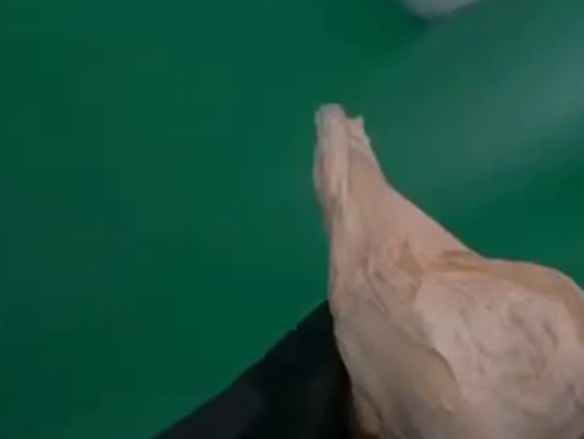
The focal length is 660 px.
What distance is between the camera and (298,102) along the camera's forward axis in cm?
32.7

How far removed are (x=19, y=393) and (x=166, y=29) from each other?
0.159m

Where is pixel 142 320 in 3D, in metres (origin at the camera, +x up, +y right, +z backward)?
(-0.039, -0.056, -0.265)

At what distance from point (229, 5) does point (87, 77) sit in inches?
3.16

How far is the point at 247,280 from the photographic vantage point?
0.291 meters

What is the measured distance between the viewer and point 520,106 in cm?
42.0

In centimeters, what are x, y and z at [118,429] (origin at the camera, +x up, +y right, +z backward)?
(-7.7, -6.2, -25.2)

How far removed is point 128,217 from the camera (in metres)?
0.272

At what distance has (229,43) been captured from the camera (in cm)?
31.3

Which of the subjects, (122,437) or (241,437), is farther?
(122,437)

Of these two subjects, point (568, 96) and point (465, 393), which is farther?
point (568, 96)

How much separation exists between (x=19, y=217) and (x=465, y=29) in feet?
0.940

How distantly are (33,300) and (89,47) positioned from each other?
0.338 ft

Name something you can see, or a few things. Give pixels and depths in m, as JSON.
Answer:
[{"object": "off-white garlic bulb", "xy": [465, 379], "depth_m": 0.071}]

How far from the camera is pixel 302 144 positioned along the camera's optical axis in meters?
0.321

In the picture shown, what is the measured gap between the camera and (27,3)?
0.271m

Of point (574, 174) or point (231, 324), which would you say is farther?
point (574, 174)

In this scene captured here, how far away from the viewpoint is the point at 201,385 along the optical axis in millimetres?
271
